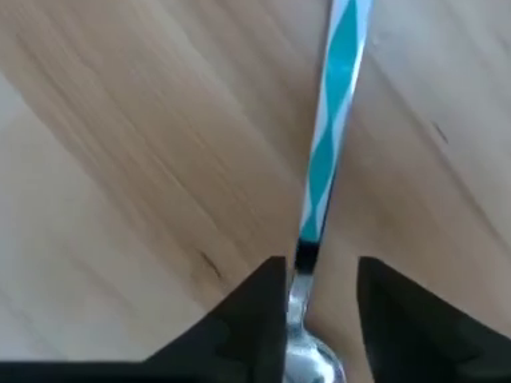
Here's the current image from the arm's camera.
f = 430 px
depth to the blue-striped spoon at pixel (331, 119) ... 11.0 cm
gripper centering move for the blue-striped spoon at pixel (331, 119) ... Right: 0.2 cm, then up: 3.7 cm
